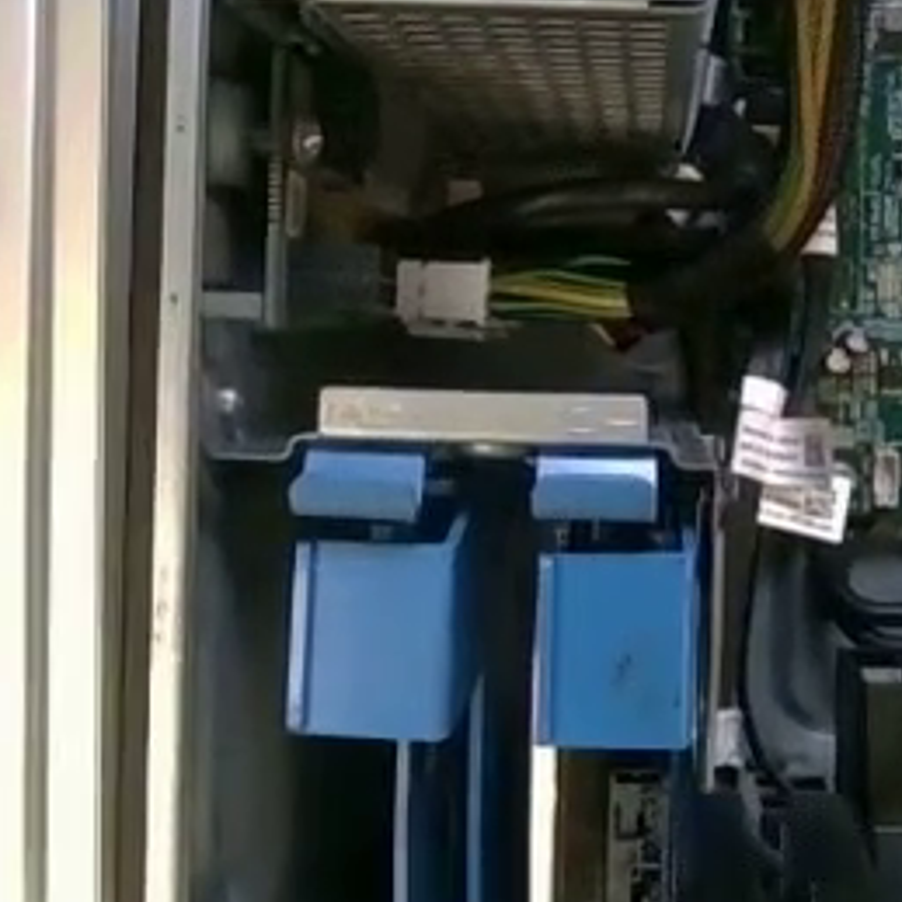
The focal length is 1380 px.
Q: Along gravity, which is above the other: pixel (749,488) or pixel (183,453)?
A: Pixel (183,453) is higher.
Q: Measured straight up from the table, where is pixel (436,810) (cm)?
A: It's 12.7 cm up.
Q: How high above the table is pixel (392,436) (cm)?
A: Its height is 15.7 cm.
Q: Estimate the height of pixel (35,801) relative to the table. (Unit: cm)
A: It's 0.0 cm up.
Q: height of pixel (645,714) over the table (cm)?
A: It's 15.9 cm up.
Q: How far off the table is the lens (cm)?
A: The camera is at 34.1 cm.
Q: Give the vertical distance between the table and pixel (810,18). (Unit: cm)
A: It's 9.9 cm up.
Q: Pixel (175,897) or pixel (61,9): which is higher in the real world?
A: It's pixel (175,897).
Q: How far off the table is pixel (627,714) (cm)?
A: Its height is 15.9 cm.
